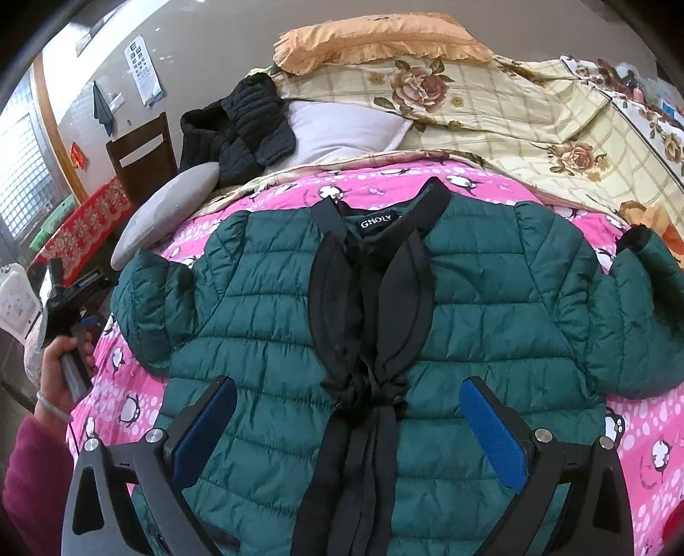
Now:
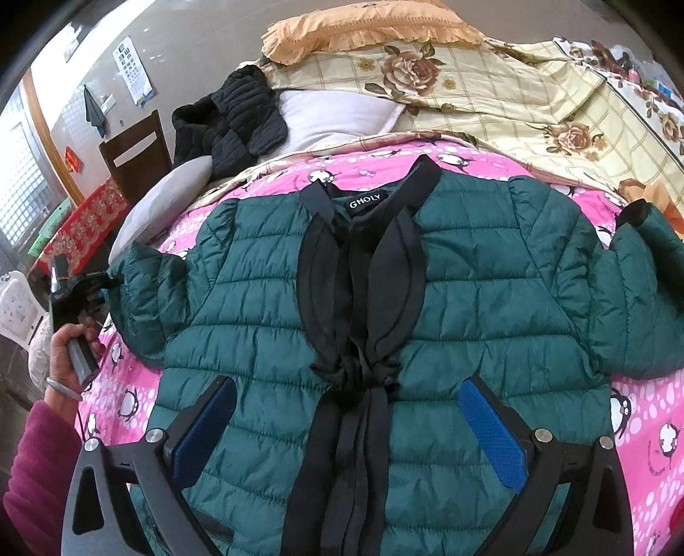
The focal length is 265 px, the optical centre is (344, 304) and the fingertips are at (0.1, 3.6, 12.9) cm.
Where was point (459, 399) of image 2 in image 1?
[461, 407]
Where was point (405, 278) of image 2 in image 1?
[414, 300]
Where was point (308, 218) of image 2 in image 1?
[320, 236]
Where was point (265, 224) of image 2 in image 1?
[276, 239]
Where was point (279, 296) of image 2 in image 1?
[290, 312]
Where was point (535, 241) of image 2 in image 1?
[538, 266]
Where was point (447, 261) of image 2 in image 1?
[455, 285]
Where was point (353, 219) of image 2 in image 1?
[364, 238]
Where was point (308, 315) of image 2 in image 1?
[319, 333]
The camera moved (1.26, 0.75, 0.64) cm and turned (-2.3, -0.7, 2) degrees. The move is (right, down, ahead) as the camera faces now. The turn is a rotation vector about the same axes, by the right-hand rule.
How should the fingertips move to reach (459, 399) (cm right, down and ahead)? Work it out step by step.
Match in image 1: (461, 407)
Lens distortion: too large to triangulate
Estimated depth ~ 11.0 cm
Right of the camera ~ 5.4 cm
Down from the camera ~ 4.5 cm
From the fingertips = (right, down, depth) - fingertips = (5.4, 4.5, 11.0) - (0.1, 3.6, 12.9) = (5.3, 0.9, -1.9) cm
If I closed now, would that point be between the fingertips? no
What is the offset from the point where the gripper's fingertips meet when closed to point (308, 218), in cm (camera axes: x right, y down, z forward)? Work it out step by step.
Match in image 1: (320, 236)
Lens distortion: too large to triangulate
Estimated depth ~ 28.4 cm
Right of the camera ~ -4.1 cm
Down from the camera ~ -9.6 cm
From the fingertips = (right, down, depth) - fingertips = (-4.1, -9.6, 28.4) - (0.1, 3.6, 12.9) = (-4.2, -13.2, 15.5) cm
If I closed now, would that point be between the fingertips? no
